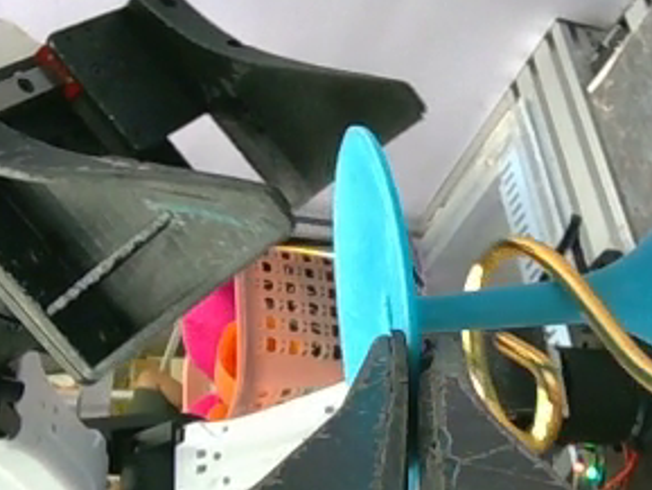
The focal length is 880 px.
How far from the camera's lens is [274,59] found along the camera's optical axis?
0.32 metres

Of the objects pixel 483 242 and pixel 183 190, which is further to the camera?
pixel 483 242

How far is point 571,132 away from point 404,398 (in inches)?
22.96

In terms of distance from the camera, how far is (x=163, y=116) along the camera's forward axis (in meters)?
0.33

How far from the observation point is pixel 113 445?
611 mm

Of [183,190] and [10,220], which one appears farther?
[10,220]

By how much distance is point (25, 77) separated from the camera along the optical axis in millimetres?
307

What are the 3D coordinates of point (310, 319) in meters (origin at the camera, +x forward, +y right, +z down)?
(0.870, -0.013, 0.073)

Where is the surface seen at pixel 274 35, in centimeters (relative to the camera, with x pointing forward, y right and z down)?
(69.0, -3.8, -16.1)

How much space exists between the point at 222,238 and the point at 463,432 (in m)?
0.15

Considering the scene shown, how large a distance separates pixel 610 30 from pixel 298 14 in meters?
0.25

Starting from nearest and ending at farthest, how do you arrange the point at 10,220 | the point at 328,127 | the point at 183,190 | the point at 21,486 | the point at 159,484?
the point at 183,190 < the point at 10,220 < the point at 328,127 < the point at 21,486 < the point at 159,484

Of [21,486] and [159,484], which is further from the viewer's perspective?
[159,484]

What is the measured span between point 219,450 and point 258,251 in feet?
1.22

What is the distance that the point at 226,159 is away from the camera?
2.587 ft

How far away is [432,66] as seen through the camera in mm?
729

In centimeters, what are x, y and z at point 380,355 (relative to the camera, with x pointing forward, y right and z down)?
(12.9, 0.8, 1.6)

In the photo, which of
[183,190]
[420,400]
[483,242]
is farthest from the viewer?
[483,242]

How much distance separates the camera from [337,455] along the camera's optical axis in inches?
3.66

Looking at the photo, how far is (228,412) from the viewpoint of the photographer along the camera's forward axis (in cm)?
85.7

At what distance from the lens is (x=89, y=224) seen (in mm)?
254

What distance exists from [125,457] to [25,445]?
0.16 m

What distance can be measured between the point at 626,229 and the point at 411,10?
0.24 metres
